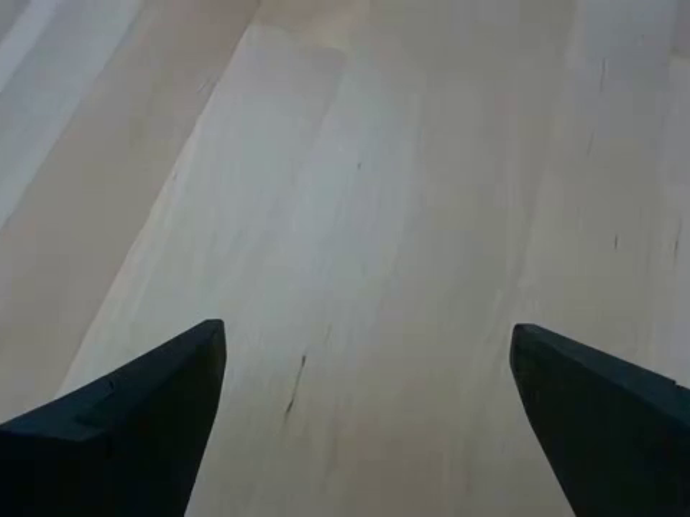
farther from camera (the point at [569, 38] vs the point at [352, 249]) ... point at [569, 38]
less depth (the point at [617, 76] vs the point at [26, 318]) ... point at [26, 318]
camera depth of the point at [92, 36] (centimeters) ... 19.4
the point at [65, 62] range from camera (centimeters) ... 18.8
